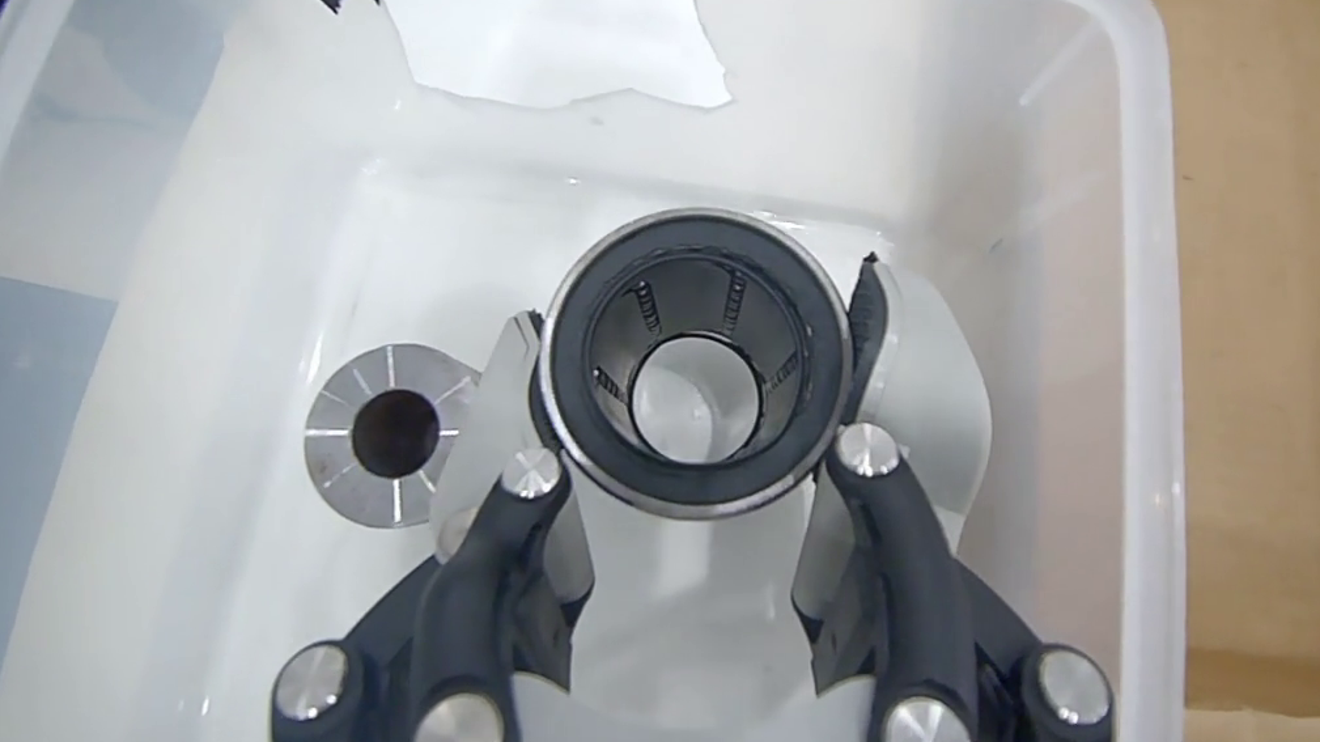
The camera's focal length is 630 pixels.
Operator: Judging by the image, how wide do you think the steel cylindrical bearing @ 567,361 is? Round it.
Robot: Approximately 0.05 metres
